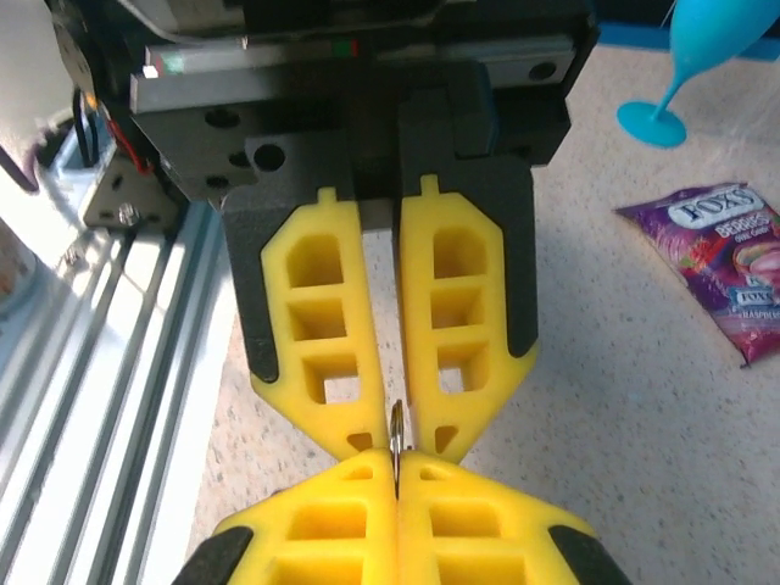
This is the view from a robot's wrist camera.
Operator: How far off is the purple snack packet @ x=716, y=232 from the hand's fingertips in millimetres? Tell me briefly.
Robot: Approximately 398 millimetres.
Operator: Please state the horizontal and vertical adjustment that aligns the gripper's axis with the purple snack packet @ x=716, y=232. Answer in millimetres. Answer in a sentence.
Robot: Shift 259 millimetres to the right and 49 millimetres down.
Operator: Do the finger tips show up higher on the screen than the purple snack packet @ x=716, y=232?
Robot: No.
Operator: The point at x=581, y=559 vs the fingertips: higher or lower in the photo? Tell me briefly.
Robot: In the photo, the point at x=581, y=559 appears lower than the fingertips.
